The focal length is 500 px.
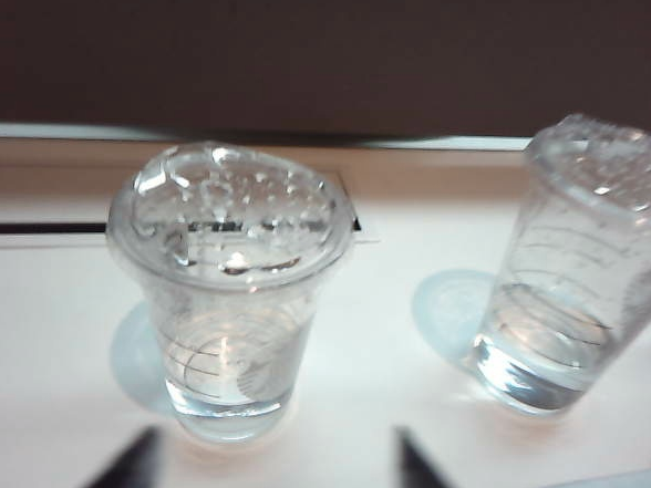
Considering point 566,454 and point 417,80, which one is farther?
point 417,80

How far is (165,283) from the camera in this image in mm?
177

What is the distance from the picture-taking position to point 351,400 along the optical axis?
0.283m

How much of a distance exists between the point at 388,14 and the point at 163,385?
1.144 feet

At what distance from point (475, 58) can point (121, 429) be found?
42.7cm

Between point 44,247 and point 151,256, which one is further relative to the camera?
point 44,247

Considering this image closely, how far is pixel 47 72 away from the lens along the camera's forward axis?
0.417 m

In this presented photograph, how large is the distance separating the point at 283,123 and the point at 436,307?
24.2 cm

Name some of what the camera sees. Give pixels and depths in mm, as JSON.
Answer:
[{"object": "coffee cup", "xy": [229, 288], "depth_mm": 177}]

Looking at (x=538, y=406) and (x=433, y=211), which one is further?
(x=433, y=211)

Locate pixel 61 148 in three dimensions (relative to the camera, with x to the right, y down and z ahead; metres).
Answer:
(-0.235, -0.085, 0.450)

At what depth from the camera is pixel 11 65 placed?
1.337ft

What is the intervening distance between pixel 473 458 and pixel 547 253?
115mm

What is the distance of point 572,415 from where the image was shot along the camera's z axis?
0.295 metres

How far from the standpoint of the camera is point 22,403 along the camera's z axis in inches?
10.06

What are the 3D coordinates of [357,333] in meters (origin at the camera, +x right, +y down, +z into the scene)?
(0.020, 0.058, 0.322)

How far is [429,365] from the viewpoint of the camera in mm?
309

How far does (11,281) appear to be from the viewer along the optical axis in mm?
319
